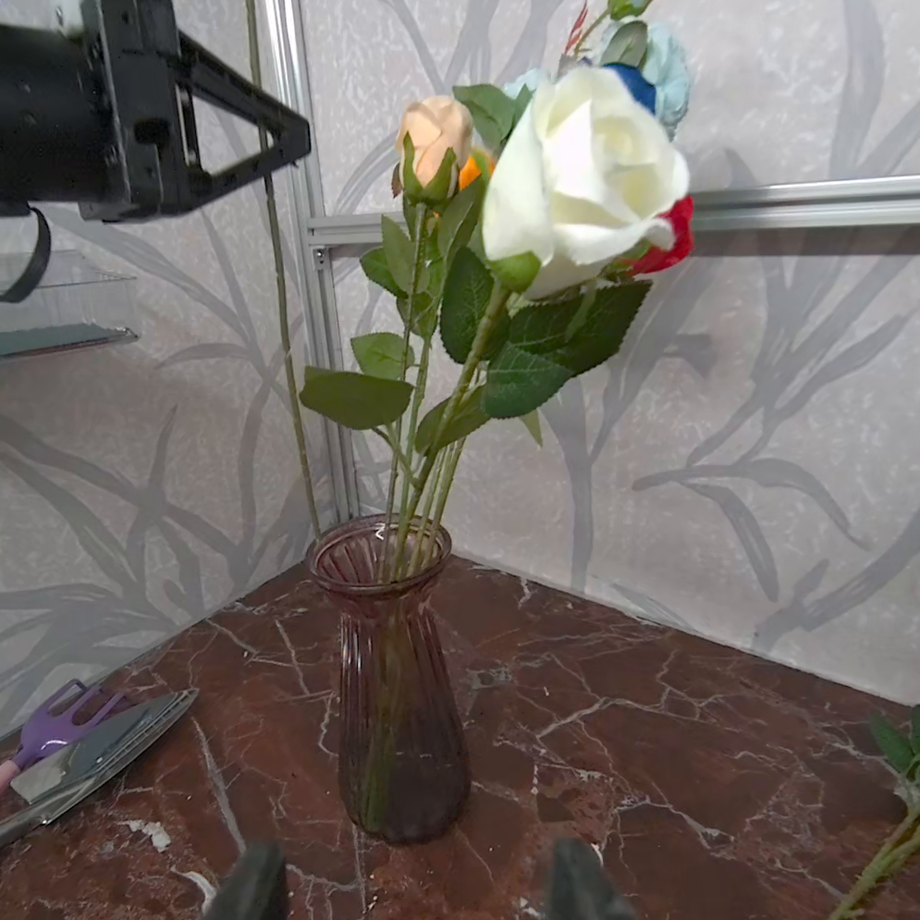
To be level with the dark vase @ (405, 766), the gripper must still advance 25.9cm.
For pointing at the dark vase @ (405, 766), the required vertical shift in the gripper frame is down.
